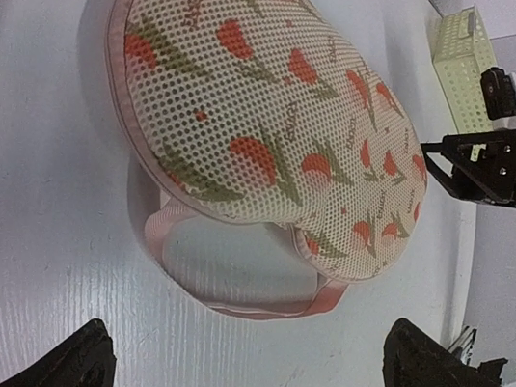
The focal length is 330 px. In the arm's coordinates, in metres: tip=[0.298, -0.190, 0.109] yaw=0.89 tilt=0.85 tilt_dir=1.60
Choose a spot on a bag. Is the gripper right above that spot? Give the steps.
Bag: pixel (255, 115)
Spot straight below the gripper: (131, 276)
Error right in the image ≈ 0.037 m
Error up in the image ≈ 0.084 m
Image right, in the arm's axes = (cos(yaw), sin(yaw)) = (cos(0.89), sin(0.89)) = (0.629, 0.777)
Image up, in the arm's axes = (-sin(yaw), cos(yaw)) = (-0.777, 0.629)
Move = error right × image right + error up × image up = 0.037 × (0.629, 0.777) + 0.084 × (-0.777, 0.629) = (-0.042, 0.082) m
Target = tip + move = (0.298, -0.190) + (-0.042, 0.082) = (0.256, -0.108) m
Distance to move = √((-0.042)² + 0.082²) = 0.092 m
Lined up (within 0.02 m)? 0.092 ≥ 0.02, so no
